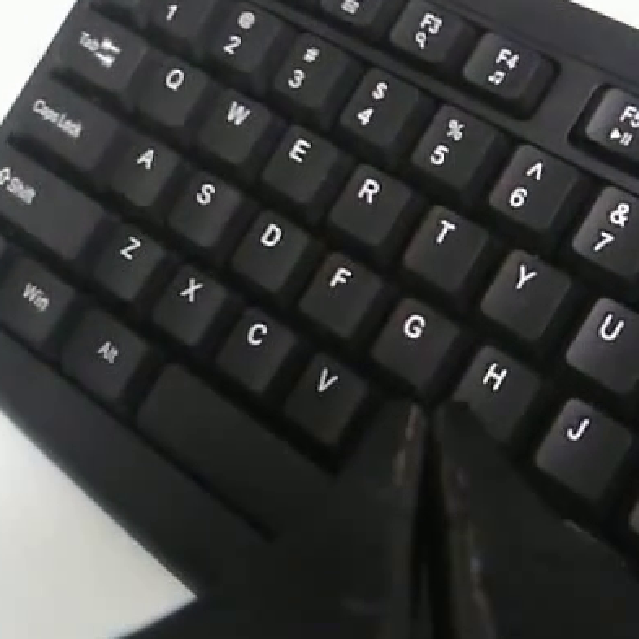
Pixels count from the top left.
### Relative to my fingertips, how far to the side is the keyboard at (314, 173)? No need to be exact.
Estimate: 1 inch left.

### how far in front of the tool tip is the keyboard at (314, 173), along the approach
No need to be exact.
Looks like 3 inches.

